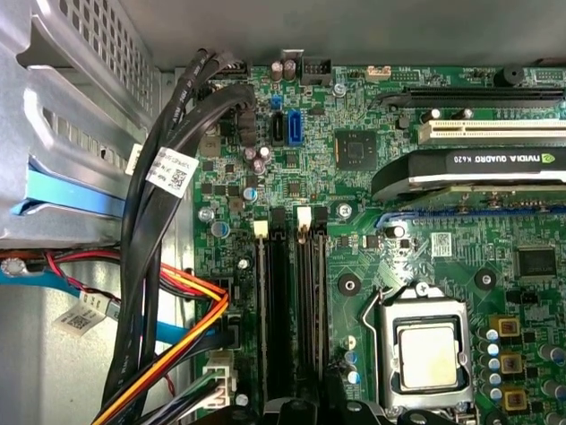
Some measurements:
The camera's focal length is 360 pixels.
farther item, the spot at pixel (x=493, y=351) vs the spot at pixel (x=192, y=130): spot at pixel (x=493, y=351)
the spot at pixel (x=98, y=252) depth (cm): 13
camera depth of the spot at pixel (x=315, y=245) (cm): 18
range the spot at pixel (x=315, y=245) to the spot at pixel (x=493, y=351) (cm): 11
